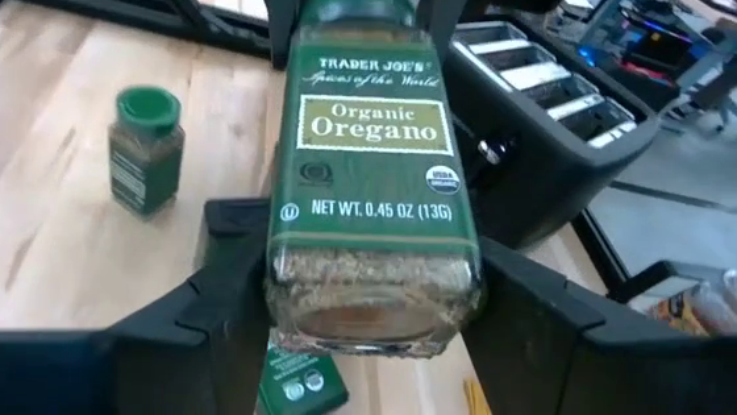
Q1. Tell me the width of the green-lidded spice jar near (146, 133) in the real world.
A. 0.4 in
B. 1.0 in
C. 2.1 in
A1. C. 2.1 in

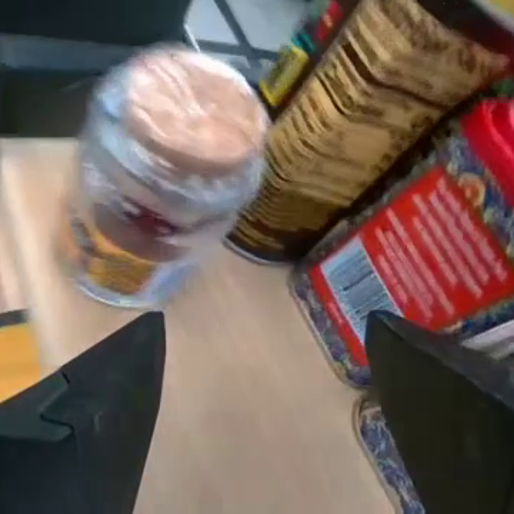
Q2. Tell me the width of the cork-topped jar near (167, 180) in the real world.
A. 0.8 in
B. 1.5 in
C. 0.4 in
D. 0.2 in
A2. B. 1.5 in

